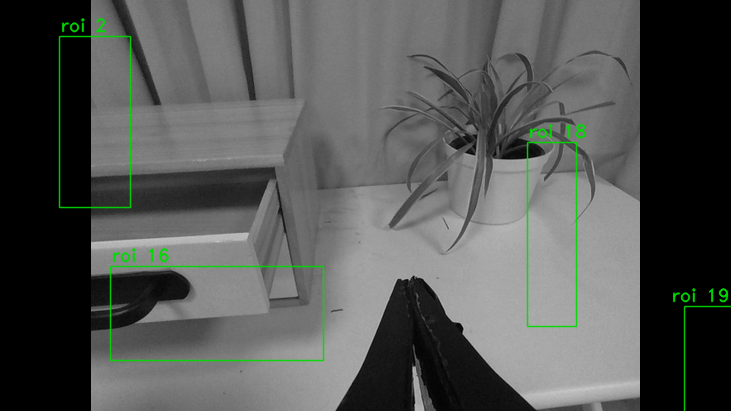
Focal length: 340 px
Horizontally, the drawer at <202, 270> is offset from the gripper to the left.
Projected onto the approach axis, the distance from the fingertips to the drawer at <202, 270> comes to twelve centimetres.
